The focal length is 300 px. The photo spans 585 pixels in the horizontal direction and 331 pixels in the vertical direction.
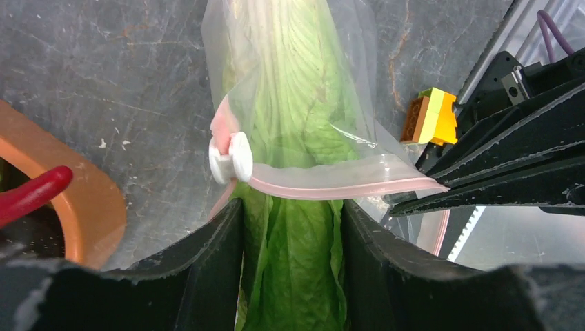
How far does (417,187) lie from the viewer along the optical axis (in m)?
0.127

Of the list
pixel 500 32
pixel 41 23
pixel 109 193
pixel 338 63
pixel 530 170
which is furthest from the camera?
pixel 500 32

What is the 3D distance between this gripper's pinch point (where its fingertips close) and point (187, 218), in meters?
0.257

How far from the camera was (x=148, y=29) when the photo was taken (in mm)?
353

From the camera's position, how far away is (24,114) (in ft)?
1.074

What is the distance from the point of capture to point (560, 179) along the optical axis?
110 mm

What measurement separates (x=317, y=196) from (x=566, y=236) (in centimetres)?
58.1

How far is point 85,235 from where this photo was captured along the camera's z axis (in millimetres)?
202

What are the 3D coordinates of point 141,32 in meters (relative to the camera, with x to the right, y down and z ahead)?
(-0.185, -0.160, 0.352)

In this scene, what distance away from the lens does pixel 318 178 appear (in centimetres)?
11.8

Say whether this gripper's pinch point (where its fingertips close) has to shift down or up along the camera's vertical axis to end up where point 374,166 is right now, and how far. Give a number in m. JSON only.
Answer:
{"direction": "up", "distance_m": 0.019}

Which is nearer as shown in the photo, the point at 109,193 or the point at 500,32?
the point at 109,193

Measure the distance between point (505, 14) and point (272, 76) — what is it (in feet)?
1.647

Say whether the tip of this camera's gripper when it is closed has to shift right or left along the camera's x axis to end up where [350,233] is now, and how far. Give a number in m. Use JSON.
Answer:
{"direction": "right", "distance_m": 0.021}

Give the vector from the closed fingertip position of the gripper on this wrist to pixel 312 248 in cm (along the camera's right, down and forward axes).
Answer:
(0.9, 1.7, -2.1)

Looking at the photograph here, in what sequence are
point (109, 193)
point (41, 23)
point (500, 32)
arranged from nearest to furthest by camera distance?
point (109, 193) → point (41, 23) → point (500, 32)

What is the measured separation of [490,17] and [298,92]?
0.470 metres

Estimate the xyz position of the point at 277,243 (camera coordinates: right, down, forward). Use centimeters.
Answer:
(-0.8, 3.3, 12.8)

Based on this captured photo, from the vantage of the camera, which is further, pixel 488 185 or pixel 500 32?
pixel 500 32

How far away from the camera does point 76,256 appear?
0.191 meters

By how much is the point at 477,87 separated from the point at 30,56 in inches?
22.83

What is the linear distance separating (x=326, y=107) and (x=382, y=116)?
0.951 feet

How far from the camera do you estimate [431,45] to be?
0.435 m

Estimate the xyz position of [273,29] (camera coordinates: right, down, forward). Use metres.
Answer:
(-0.013, -0.074, 0.161)

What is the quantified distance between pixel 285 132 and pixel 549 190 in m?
0.110

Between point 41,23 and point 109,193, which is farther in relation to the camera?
point 41,23

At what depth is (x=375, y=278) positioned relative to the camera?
3.02 inches
